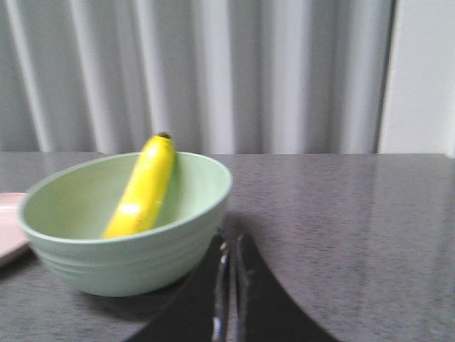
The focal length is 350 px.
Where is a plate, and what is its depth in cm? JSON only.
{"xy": [13, 239], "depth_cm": 43.4}
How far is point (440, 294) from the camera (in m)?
0.32
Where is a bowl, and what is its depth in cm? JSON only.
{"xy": [65, 211], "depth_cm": 37.2}
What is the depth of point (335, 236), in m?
0.42
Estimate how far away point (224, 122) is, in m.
0.70
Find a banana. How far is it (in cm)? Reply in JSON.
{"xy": [135, 215], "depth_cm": 36.0}
